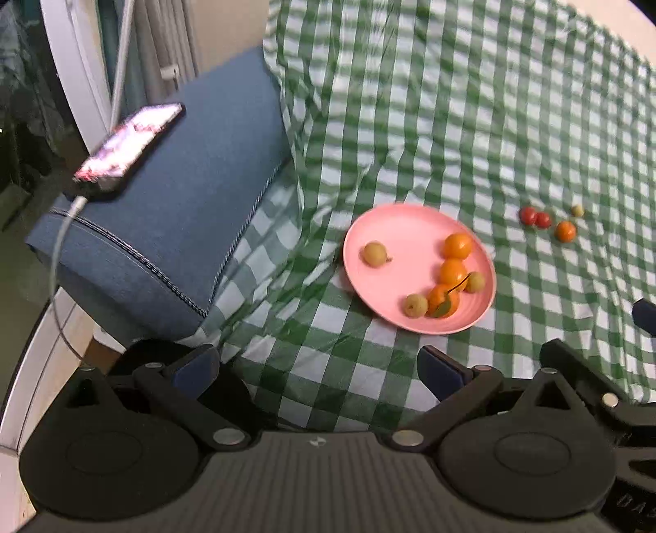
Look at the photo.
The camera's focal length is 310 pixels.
If you stretched a string from the surface at <480, 205> straight to the pink plate @ <397, 238>, how long would it be?
(A) 192 millimeters
(B) 686 millimeters
(C) 363 millimeters
(D) 102 millimeters
Answer: A
If you stretched a string from the blue cushioned armrest @ <184, 197> straight to the lit phone @ <129, 146>, how long would it be?
(A) 128 millimeters
(B) 87 millimeters
(C) 41 millimeters
(D) 59 millimeters
Answer: B
If you stretched a string from the leaf @ <443, 307> straight to the small yellow fruit @ <577, 210>, how long would it be?
(A) 445 millimeters
(B) 274 millimeters
(C) 722 millimeters
Answer: A
If you stretched a string from the surface at <417, 305> straight to the surface at <347, 284>, how long would it be?
(A) 85 millimeters
(B) 59 millimeters
(C) 41 millimeters
Answer: A
If you stretched a string from the surface at <97, 194> straight to the surface at <540, 194>, how long would it be?
(A) 703 millimeters
(B) 1175 millimeters
(C) 420 millimeters
Answer: A
